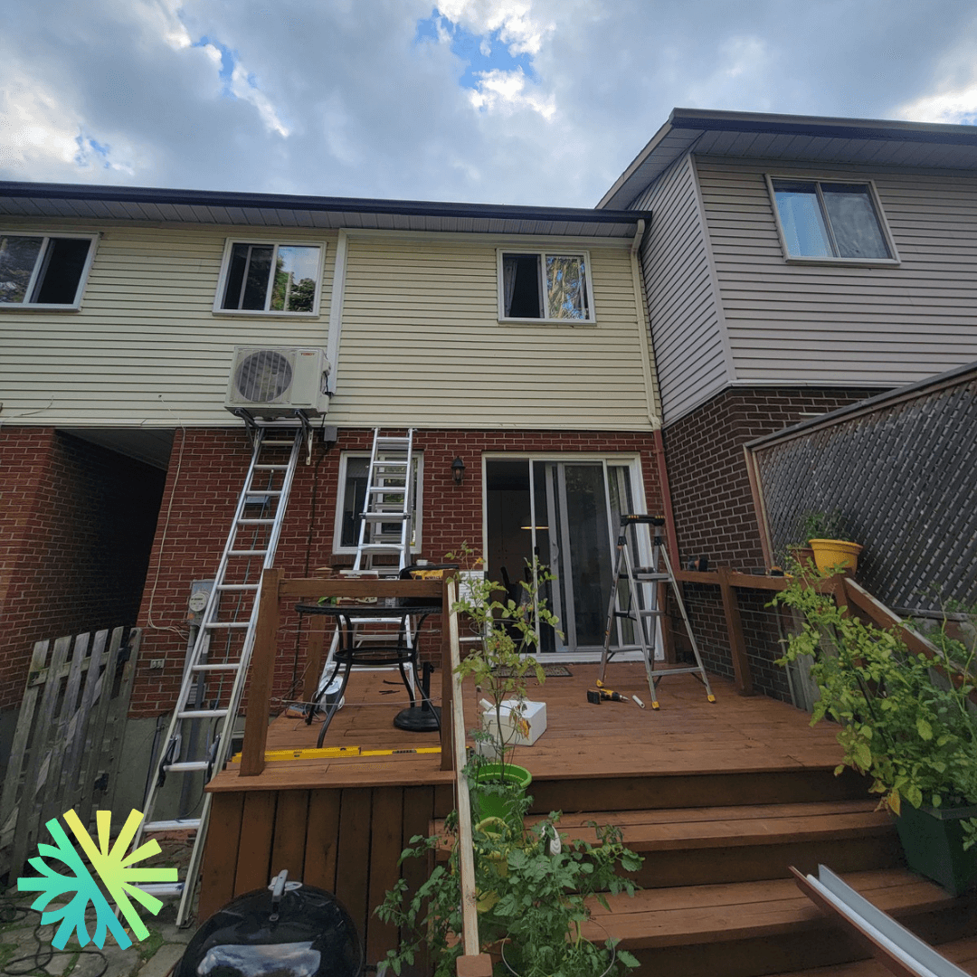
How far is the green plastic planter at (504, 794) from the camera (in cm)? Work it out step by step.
Edges: (471, 791), (525, 791)
Real size ≈ 24.6 cm
Apparent size = 525 − 471 = 54 px
Focal length ≈ 450 px
Depth = focal length × real size / apparent size = 450 × 24.6 / 54 = 205.0 cm
